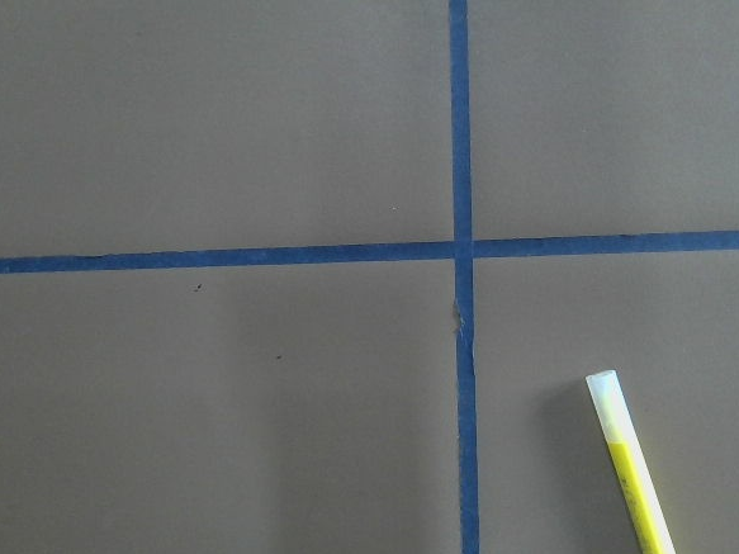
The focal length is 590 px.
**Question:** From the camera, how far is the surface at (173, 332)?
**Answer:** 0.36 metres

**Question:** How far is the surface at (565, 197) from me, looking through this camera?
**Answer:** 0.32 metres

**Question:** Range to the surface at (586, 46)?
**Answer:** 0.32 metres

